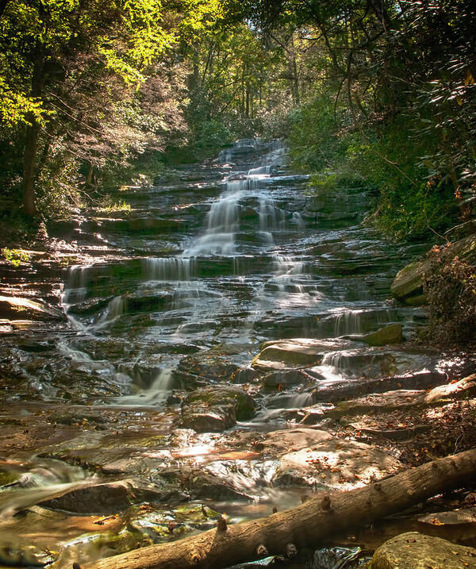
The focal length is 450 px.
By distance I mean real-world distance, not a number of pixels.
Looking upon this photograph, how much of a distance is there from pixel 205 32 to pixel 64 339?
22737 millimetres

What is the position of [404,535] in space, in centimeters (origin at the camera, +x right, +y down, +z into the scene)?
(103, 156, 278)

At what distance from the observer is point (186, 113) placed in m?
32.9

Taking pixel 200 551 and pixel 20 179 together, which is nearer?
pixel 200 551

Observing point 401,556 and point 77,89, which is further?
point 77,89

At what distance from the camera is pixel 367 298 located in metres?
13.6

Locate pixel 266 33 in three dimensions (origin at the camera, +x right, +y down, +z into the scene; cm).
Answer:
(70, -605, 1078)

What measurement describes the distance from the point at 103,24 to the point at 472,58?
13.4 meters

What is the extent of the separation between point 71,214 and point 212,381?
13001 mm

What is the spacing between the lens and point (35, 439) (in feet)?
19.5

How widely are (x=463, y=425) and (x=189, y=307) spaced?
10108 mm

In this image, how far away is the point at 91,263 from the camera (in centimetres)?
1639

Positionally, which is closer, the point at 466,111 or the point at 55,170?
the point at 466,111

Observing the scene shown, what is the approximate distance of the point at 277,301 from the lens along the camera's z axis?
13859 millimetres

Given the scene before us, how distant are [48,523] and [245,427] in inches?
134

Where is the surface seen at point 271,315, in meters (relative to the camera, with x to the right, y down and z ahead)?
(0.95, 0.87, 12.55)

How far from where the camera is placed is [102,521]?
12.4ft

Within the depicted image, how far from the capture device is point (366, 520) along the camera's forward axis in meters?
3.22

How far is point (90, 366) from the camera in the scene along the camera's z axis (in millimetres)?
9945

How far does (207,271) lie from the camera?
54.6 feet

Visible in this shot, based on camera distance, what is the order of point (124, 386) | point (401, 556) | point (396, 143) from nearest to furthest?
1. point (401, 556)
2. point (124, 386)
3. point (396, 143)

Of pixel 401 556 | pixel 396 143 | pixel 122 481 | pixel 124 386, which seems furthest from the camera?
pixel 396 143

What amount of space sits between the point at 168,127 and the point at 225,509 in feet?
81.2
